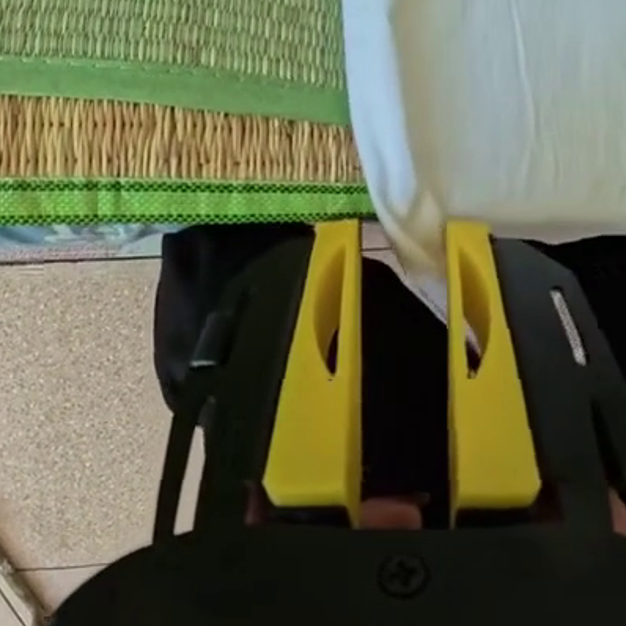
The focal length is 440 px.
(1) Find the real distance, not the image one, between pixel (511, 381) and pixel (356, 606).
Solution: About 4.7 cm.
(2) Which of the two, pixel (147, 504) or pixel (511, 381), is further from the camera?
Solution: Pixel (147, 504).
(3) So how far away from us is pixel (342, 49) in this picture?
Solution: About 16.2 cm.
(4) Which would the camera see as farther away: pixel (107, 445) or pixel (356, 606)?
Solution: Pixel (107, 445).
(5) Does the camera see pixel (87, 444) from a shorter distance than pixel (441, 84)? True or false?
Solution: False.
